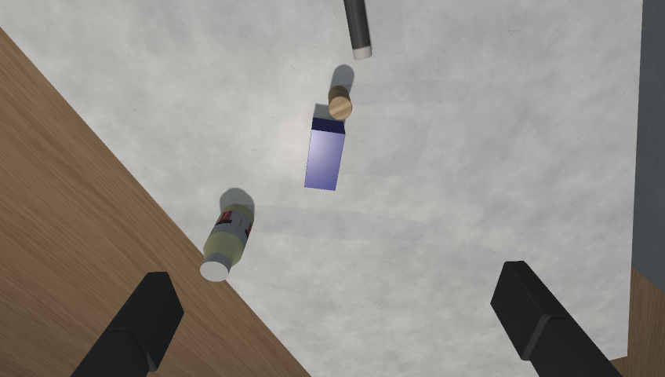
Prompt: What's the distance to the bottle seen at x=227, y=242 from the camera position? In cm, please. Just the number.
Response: 34.3

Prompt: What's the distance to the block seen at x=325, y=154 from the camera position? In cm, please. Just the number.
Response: 32.7

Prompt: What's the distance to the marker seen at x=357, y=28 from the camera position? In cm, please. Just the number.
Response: 29.1

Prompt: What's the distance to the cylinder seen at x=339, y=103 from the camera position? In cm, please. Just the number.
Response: 28.9

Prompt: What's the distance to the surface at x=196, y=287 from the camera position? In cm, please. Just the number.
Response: 151.1

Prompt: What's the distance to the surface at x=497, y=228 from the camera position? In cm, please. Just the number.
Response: 43.7

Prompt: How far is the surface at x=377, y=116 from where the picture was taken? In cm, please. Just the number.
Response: 35.2

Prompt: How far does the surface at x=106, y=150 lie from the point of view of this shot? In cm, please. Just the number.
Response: 114.8

